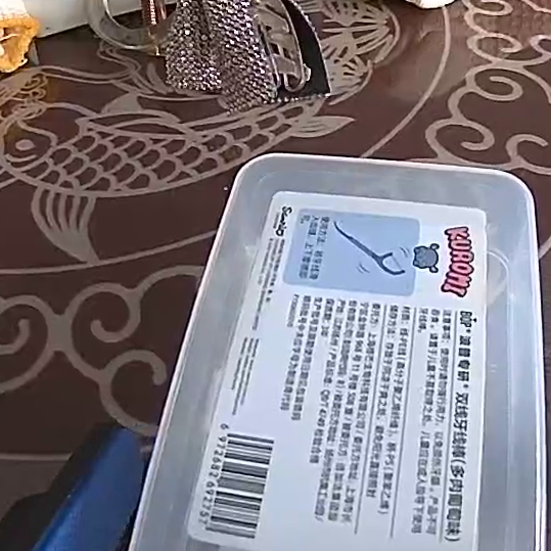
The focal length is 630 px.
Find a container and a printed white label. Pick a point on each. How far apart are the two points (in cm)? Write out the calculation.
Container: pixel (350, 278), depth ≈ 10.5 cm
Printed white label: pixel (345, 445), depth ≈ 8.9 cm
Gap in the image plane ≈ 2.4 cm
Depth gap = 10.5 - 8.9 = 1.6 cm
Straight-line distance = √(gap in the image plane² + depth gap²) = √(2.4² + 1.6²) = 2.9 cm
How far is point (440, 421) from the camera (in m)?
0.091
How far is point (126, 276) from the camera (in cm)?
14.5
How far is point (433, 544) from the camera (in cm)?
8.1
